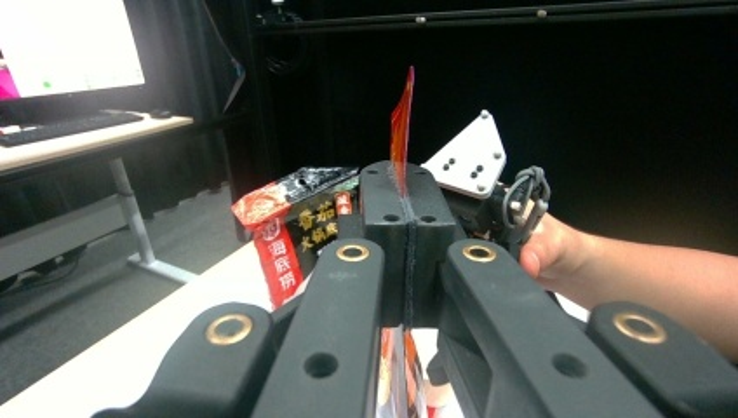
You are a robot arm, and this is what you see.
Along the camera's viewing axis, the monitor at column 70, row 42 is 141.5 centimeters out.
In this photo, of the point at column 333, row 234 and the point at column 154, row 75, the one closer to the camera is the point at column 333, row 234.
Relative to the camera, the point at column 105, row 122 sits at a depth of 138.7 centimeters.
As for the point at column 37, row 133 and the point at column 608, row 152, the farther away is the point at column 37, row 133.
From where the picture was taken, the point at column 681, row 93 is about 88.6 centimeters away.
In camera coordinates, the point at column 705, row 201 has a depth of 93.8 centimeters.
